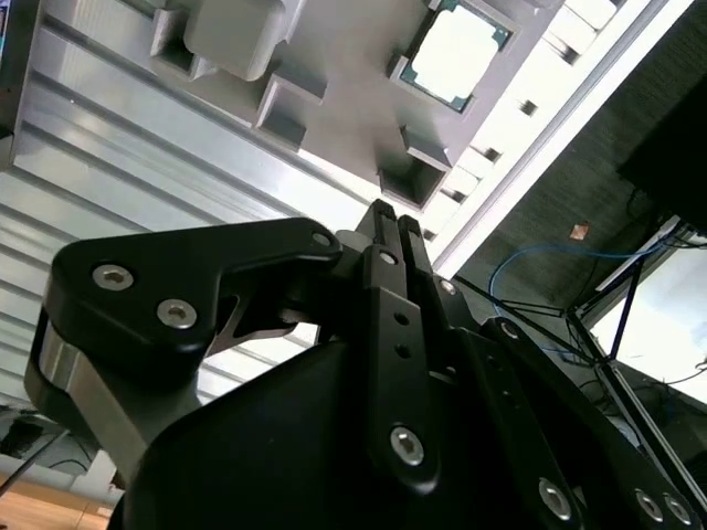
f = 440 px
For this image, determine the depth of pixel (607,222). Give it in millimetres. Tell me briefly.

Roughly 1291 mm.

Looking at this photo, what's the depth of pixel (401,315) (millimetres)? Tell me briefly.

Looks like 96 mm.

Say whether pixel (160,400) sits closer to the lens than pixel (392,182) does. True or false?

True.

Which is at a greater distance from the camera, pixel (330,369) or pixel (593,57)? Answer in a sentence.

Pixel (593,57) is the farther one.

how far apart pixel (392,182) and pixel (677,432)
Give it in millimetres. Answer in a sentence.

They're about 1867 mm apart.

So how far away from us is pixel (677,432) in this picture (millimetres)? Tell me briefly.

1593 mm or so.

